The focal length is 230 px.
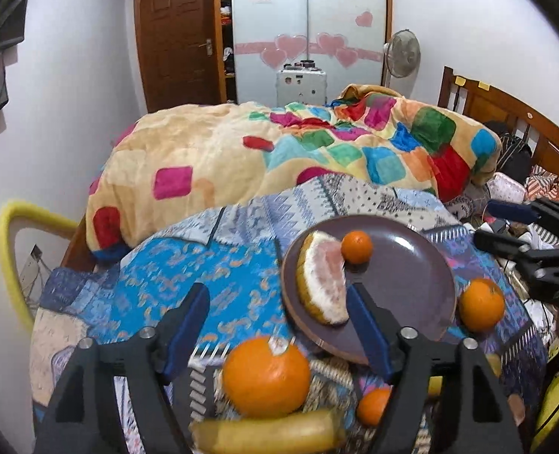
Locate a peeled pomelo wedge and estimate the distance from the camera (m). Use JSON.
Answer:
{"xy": [324, 281], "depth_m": 0.210}

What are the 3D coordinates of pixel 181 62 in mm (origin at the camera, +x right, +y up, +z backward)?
(-1021, 1708, -1792)

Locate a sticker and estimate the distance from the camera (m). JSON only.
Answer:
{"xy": [278, 345], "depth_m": 0.148}

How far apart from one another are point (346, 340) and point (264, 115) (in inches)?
31.68

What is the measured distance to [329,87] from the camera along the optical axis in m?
1.746

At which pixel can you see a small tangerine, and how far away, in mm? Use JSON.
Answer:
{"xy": [356, 247], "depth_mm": 238}

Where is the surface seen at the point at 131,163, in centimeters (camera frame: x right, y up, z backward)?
(-38.3, 16.5, -49.3)

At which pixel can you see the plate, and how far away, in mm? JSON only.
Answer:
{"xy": [401, 285], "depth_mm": 225}

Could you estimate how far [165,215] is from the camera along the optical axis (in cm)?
44.0

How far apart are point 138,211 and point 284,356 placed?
0.479m

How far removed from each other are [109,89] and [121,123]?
1.237ft

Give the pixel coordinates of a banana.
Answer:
(271,435)

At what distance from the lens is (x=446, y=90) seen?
3.567ft

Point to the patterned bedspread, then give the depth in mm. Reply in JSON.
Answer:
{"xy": [210, 270], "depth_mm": 253}

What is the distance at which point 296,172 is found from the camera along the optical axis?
43.4 cm

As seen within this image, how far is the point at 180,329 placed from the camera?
2.95 inches

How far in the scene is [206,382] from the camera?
162 mm

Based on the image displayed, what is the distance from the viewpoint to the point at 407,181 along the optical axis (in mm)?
503

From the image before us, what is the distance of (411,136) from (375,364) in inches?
30.05

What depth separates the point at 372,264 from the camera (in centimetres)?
25.0

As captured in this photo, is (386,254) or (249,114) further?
(249,114)

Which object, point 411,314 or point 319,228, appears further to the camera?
point 319,228

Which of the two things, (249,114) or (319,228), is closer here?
(319,228)
